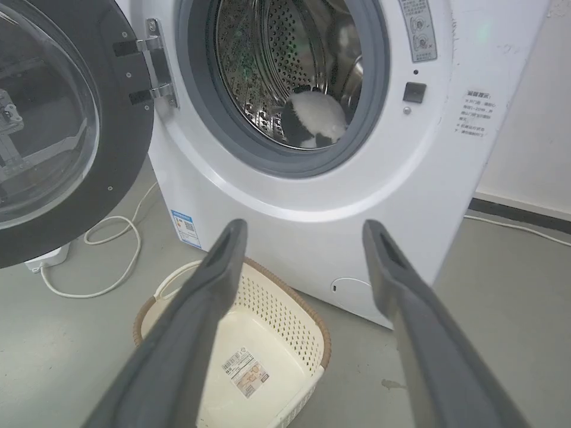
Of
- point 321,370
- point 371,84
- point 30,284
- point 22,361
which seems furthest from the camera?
point 30,284

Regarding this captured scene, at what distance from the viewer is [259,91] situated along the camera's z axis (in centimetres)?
64.1

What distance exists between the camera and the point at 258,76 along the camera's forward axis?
633 millimetres

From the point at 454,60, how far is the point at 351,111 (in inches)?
16.97

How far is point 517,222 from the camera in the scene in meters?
0.829

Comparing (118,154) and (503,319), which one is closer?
(118,154)

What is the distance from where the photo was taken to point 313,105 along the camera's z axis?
25.12 inches

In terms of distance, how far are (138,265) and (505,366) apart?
2.843ft

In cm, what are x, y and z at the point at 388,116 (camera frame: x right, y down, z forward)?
(12.9, -12.3, 36.0)

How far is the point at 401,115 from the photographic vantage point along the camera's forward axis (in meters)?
0.350

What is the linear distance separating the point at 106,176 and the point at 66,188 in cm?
5.8

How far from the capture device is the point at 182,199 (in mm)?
672

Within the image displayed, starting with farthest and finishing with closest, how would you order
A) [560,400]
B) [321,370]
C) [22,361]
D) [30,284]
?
[30,284] → [22,361] → [560,400] → [321,370]

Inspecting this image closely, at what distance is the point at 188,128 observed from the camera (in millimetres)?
553

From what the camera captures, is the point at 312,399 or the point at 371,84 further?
the point at 312,399

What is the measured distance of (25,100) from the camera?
0.379 metres

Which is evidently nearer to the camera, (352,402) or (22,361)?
(352,402)

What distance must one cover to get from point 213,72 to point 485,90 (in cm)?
42.6

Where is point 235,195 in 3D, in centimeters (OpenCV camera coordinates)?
(-9.9, -3.8, 57.8)

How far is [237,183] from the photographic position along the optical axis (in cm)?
57.3

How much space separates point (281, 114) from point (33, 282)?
761mm

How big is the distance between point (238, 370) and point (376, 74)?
0.546m

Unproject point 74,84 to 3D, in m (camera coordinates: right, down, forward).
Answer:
(-0.294, -0.181, 0.402)
